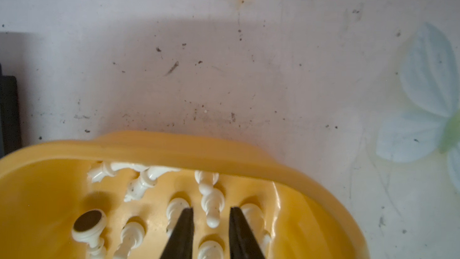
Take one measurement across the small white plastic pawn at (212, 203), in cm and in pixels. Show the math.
Physical size ≈ 2.1 cm
Edge pixels: (207, 223), (217, 189)
Size in pixels = √((217 − 207)² + (223 − 189)²) = 35 px
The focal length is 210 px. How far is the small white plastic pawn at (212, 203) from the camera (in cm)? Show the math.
Depth = focal length × physical size ÷ size in pixels = 210 × 2.1 ÷ 35 = 12.6 cm
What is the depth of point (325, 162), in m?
0.140
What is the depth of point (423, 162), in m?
0.139
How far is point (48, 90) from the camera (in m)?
0.138
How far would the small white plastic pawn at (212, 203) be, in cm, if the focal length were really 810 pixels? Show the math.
Depth = focal length × physical size ÷ size in pixels = 810 × 2.1 ÷ 35 = 48.6 cm
